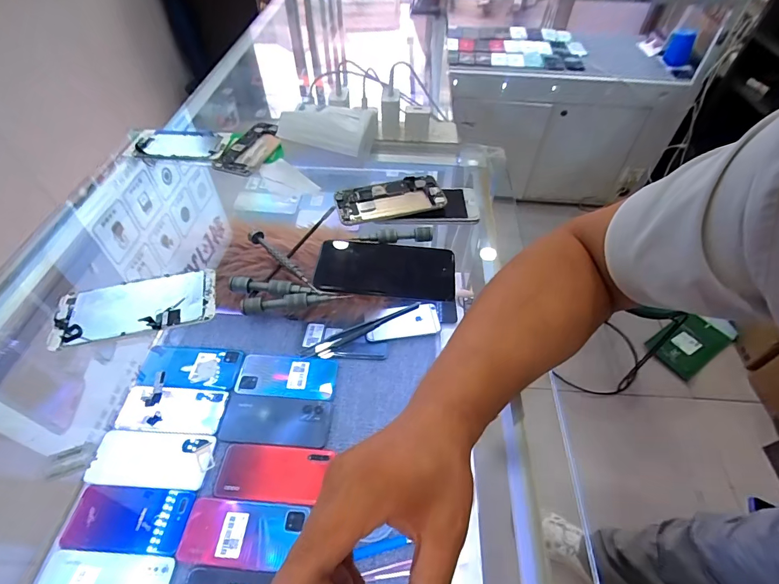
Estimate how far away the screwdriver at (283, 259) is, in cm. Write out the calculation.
Opposite edges: (250, 232), (321, 291)
Real size across the line of sight ≈ 10.3 cm
Apparent size = √((321 − 250)² + (291 − 232)²) = 92 px
Focal length ≈ 400 px
Distance from the camera = focal length × real size / apparent size = 400 × 10.3 / 92 = 44.8 cm
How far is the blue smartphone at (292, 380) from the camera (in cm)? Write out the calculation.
Opposite edges: (239, 373), (335, 381)
Real size across the line of sight ≈ 16.3 cm
Apparent size = √((335 − 239)² + (381 − 373)²) = 96 px
Distance from the camera = focal length × real size / apparent size = 400 × 16.3 / 96 = 67.9 cm
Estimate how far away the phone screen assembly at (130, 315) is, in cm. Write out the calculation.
Opposite edges: (53, 323), (215, 293)
Real size across the line of sight ≈ 17.1 cm
Apparent size = √((215 − 53)² + (323 − 293)²) = 165 px
Distance from the camera = focal length × real size / apparent size = 400 × 17.1 / 165 = 41.5 cm
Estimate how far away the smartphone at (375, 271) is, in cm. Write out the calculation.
Opposite edges: (316, 265), (455, 278)
Real size across the line of sight ≈ 15.9 cm
Apparent size = √((455 − 316)² + (278 − 265)²) = 140 px
Distance from the camera = focal length × real size / apparent size = 400 × 15.9 / 140 = 45.4 cm
